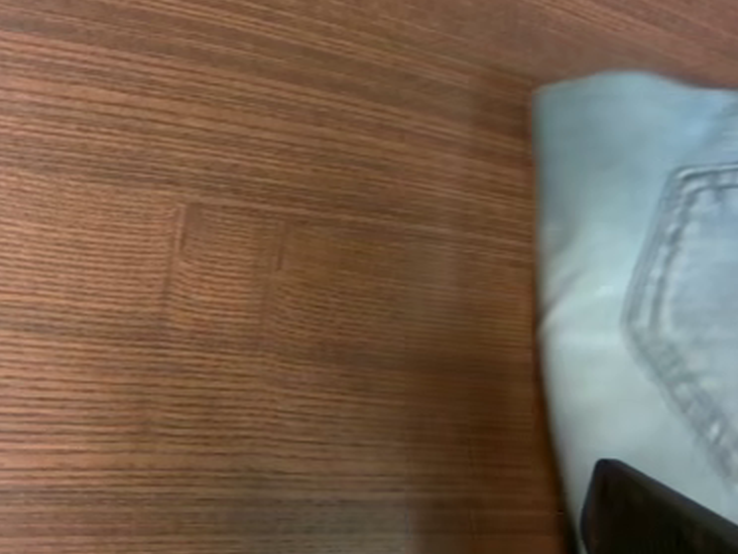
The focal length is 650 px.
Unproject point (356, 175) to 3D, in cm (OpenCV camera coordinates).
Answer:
(-0.5, -3.8, 24.0)

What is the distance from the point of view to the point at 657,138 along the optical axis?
12.06 inches

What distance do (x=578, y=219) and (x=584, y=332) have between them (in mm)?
49

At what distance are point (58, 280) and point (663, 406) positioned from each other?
0.859ft

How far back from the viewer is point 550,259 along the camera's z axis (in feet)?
0.937

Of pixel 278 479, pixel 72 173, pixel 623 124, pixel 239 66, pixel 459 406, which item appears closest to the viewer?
pixel 72 173

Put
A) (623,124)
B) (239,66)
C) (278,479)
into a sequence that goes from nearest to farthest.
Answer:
(239,66), (278,479), (623,124)

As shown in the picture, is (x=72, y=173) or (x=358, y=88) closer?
(x=72, y=173)

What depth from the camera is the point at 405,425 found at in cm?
26.0

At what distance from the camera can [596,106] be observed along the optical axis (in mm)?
290

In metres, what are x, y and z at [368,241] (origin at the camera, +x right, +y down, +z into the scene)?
(-0.001, -0.013, 0.245)

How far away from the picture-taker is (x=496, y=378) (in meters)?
0.279

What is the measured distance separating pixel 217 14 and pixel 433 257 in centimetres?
12.1

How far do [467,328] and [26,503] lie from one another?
17.5 centimetres

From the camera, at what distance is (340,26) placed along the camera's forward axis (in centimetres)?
23.2

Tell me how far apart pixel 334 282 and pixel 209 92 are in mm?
82

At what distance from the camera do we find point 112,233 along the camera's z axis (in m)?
0.201

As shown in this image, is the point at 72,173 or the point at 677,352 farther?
the point at 677,352

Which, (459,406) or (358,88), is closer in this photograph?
(358,88)

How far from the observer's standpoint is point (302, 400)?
0.238 m

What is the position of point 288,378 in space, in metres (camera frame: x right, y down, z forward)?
(-0.030, 0.037, 0.235)

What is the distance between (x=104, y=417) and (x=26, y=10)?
5.20 inches

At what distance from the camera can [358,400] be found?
0.249 metres
